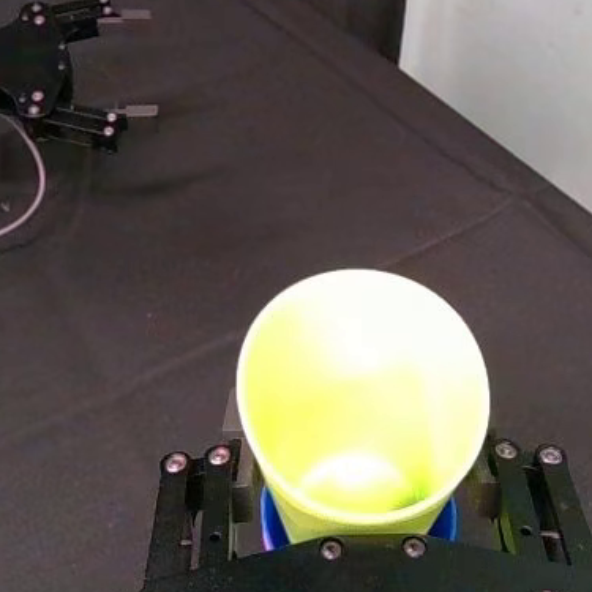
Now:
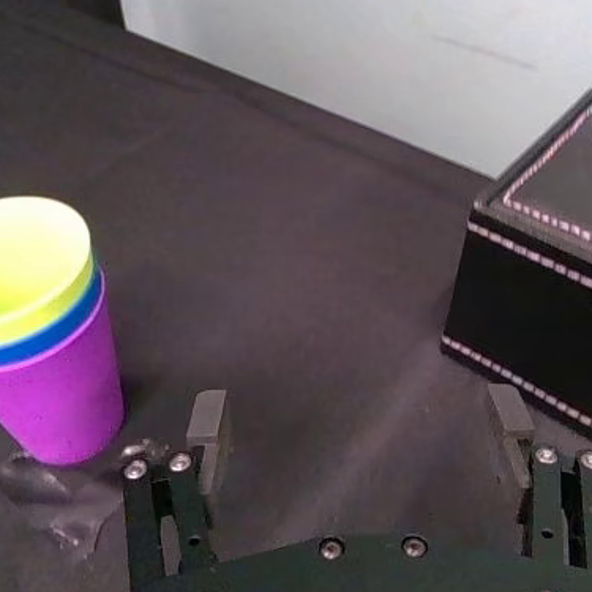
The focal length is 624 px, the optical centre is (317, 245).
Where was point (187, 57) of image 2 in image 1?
[485, 138]
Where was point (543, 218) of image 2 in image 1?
out of view
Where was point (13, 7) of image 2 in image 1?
[313, 34]
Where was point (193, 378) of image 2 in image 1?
hidden
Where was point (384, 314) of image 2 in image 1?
out of view
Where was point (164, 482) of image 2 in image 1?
on the gripper
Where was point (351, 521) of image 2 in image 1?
out of view
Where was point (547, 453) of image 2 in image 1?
on the gripper
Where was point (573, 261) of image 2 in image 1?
out of view
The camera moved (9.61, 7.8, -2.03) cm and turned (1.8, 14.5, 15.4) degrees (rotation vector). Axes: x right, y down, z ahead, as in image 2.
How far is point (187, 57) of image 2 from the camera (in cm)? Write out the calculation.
Same point in image 1: (485, 138)
Lens distortion: small
Corrected for the turn = (485, 138) rotated by (-1.8, -14.5, -15.4) degrees = (294, 142)
Disparity in x = 294 - 187 = 107 px
Pixels from centre = 294 - 317 = -23 px
Depth = (focal length · move right - pixels from centre · move ahead) / disparity = (624 · 9.61 - (-23) · (-2.03)) / 107 = (5996.64 - 46.69) / 107 = 5949.95 / 107 = 55.6 cm
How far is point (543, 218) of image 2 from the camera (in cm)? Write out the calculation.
Same point in image 1: out of view, so can't triangulate
Estimated depth ≈ 23.9 cm
